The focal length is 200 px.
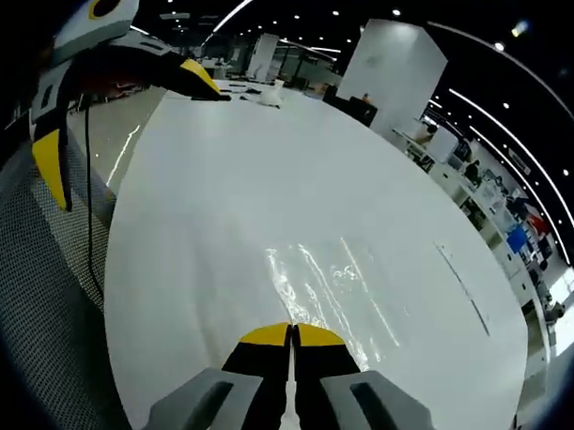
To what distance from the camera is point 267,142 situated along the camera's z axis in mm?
451

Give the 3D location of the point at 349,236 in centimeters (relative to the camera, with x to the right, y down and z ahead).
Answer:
(9.3, 3.1, 28.8)

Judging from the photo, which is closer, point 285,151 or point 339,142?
point 285,151

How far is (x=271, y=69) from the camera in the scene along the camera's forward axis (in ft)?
16.926

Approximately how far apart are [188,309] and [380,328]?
20.8cm

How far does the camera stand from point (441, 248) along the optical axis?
364 millimetres

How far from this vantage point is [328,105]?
1.353 metres

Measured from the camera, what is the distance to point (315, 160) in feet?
1.484

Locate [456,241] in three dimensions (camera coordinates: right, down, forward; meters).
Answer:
(0.501, 0.069, 0.426)

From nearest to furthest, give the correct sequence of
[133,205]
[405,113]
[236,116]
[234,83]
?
[133,205] → [236,116] → [234,83] → [405,113]

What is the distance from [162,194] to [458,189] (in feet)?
8.120

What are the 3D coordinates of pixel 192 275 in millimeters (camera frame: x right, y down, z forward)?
(-95, 59, 175)

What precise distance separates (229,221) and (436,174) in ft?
7.703

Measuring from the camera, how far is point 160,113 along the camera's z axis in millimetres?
456

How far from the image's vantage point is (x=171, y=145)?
1.095 ft

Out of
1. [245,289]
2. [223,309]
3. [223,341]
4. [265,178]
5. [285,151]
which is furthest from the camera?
[285,151]

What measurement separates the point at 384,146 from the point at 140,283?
3.504 ft

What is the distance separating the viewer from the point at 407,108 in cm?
214.4

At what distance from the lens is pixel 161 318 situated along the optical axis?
0.132m

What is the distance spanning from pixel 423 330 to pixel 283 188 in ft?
1.028

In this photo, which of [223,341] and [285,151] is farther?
[285,151]

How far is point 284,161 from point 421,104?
3.152 meters

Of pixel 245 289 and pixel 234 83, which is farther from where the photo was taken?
pixel 234 83
